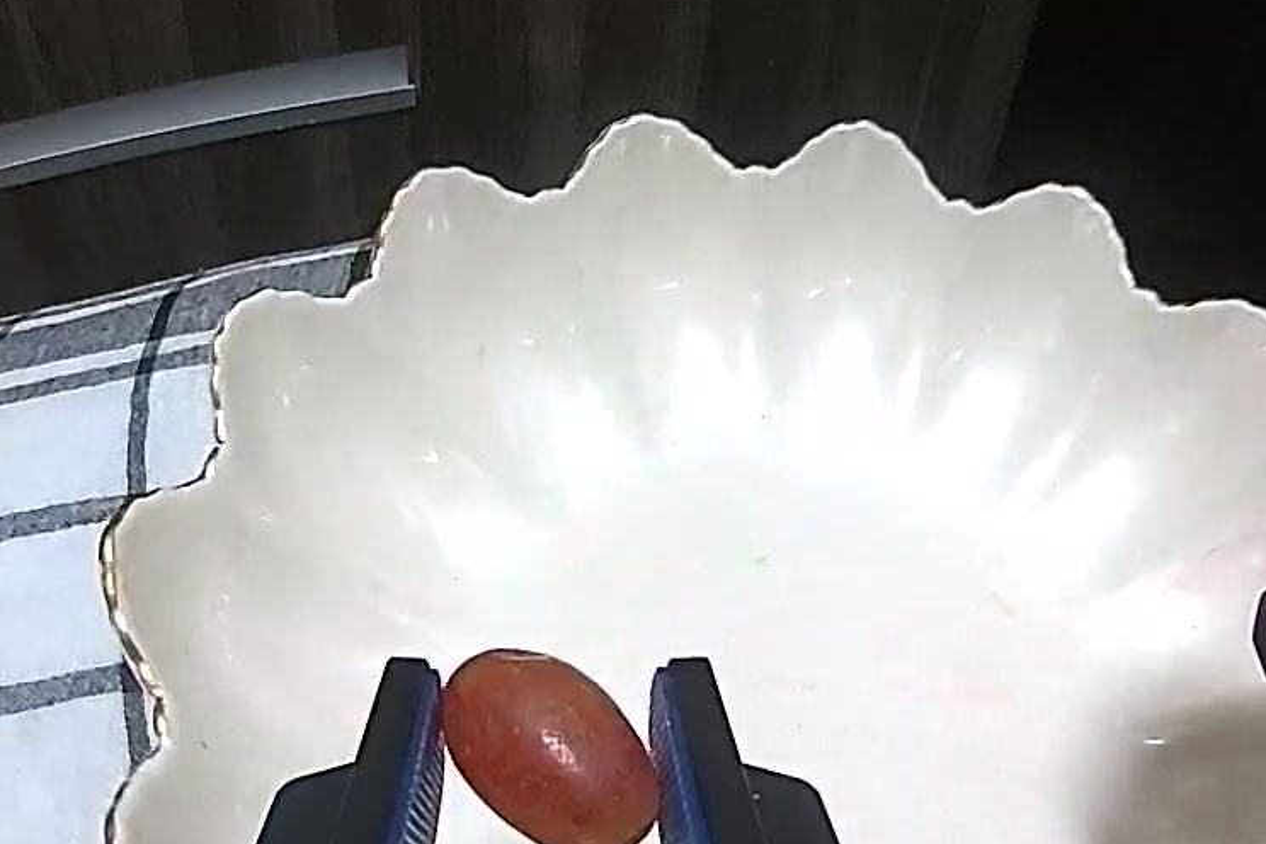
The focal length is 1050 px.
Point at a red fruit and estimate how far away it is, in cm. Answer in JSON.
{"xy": [553, 752], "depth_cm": 11.2}
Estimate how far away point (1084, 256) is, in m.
0.259
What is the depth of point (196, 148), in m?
0.543
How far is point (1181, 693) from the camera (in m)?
0.221
